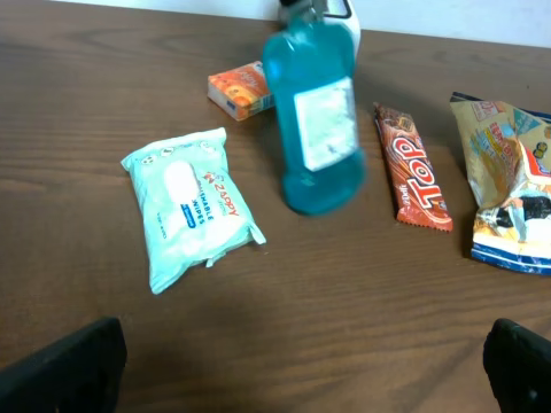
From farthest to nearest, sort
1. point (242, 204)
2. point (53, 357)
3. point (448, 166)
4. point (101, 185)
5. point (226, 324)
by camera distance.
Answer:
point (448, 166), point (101, 185), point (242, 204), point (226, 324), point (53, 357)

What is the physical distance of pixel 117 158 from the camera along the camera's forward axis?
32.5 cm

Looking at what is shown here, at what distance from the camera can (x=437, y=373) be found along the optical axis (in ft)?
0.777

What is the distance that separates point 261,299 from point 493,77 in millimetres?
586

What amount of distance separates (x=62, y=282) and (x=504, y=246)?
13.00 inches

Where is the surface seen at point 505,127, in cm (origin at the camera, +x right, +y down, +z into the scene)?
(22.4, -7.6, 34.5)

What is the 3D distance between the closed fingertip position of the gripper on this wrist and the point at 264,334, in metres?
0.152

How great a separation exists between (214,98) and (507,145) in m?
0.295

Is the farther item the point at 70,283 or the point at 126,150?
the point at 126,150

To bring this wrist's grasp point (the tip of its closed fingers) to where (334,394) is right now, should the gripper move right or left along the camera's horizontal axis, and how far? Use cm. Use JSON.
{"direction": "right", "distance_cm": 3.0}

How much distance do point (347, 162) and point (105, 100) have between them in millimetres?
248

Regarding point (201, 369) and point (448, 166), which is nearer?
point (201, 369)

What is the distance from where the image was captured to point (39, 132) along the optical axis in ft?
1.087

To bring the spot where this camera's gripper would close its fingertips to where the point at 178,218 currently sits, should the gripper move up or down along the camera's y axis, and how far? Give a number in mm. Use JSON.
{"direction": "up", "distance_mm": 26}

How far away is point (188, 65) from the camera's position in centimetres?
45.0

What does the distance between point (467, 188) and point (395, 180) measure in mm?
94

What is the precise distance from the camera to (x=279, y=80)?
25.4cm

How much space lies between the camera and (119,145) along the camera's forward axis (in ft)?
1.103

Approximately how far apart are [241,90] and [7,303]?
270mm

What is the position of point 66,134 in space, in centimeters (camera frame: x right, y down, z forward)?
(-18.1, -6.2, 33.4)

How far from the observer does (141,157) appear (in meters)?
0.294

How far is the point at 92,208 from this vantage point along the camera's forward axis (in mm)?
285

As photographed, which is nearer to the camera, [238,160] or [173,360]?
[173,360]

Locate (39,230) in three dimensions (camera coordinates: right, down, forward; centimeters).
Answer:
(-16.1, 1.6, 26.6)

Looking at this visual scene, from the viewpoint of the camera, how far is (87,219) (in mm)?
278

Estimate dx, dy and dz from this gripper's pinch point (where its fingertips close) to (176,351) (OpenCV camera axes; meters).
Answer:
(-0.064, 0.052, 0.128)

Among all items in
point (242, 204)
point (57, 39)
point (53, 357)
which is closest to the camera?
point (53, 357)
